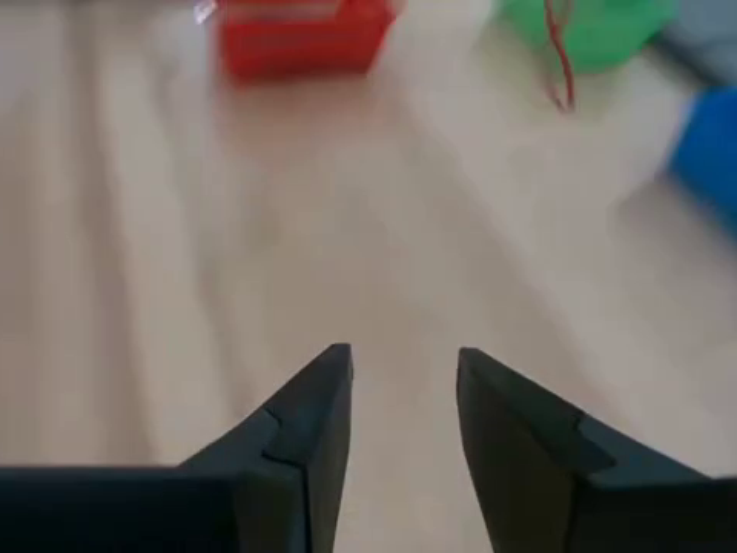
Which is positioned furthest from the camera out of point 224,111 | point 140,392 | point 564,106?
point 564,106

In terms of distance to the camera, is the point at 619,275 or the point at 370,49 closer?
the point at 619,275

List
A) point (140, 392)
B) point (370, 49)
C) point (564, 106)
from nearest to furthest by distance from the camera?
1. point (140, 392)
2. point (370, 49)
3. point (564, 106)

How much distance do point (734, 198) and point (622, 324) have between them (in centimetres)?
15.1

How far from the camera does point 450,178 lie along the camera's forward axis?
0.365 meters

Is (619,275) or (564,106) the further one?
(564,106)

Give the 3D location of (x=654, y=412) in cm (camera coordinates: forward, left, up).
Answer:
(27.2, -15.6, -7.4)

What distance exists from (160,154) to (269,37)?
0.397 ft

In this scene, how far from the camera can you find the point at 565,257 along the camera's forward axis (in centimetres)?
33.3

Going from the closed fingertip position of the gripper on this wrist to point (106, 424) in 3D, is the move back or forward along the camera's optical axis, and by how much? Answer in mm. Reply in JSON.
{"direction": "forward", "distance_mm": 122}

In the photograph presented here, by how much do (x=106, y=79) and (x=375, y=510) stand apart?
37.0cm

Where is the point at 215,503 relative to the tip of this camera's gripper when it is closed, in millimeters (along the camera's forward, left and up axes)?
(-75, 20, 3)

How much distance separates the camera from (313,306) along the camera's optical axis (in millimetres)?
285

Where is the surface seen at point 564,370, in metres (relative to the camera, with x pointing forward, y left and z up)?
(0.280, -0.110, -0.053)

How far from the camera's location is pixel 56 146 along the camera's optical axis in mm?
335

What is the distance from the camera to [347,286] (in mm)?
296

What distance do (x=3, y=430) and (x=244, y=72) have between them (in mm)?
295

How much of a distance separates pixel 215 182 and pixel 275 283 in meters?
0.093

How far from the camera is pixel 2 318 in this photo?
0.256 meters

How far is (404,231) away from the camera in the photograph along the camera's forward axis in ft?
1.075

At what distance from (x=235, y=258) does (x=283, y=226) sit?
3.8 centimetres

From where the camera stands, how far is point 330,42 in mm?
391

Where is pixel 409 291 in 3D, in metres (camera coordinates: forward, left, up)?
(0.300, -0.024, -0.009)

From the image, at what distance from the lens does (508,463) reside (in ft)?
0.254

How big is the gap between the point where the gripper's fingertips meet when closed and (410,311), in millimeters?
182

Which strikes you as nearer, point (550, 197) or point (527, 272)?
point (527, 272)

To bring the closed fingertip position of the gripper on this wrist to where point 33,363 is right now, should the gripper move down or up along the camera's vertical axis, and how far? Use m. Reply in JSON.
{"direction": "down", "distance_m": 0.024}
